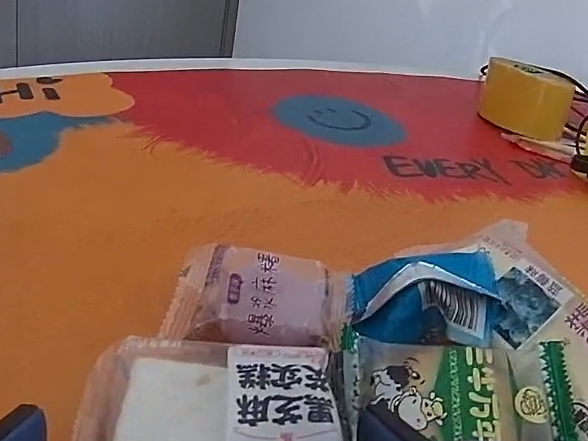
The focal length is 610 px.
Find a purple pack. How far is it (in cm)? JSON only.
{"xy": [261, 296], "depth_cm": 19.7}
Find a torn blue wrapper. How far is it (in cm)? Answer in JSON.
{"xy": [424, 288], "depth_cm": 19.8}
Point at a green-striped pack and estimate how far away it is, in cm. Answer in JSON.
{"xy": [472, 402], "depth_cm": 16.2}
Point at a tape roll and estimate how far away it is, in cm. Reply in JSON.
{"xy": [525, 105], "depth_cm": 41.8}
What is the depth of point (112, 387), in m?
0.162
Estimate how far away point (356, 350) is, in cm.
18.7
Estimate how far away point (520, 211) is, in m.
0.323
